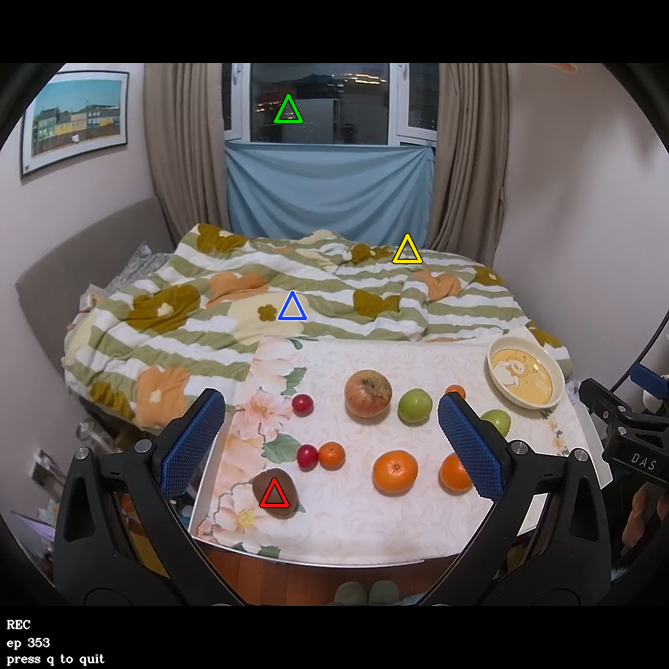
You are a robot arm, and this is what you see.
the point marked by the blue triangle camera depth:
87.6 cm
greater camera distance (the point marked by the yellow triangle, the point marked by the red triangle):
the point marked by the yellow triangle
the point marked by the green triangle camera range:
116.1 cm
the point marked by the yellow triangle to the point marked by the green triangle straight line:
114.7 cm
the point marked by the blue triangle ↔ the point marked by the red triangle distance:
68.2 cm
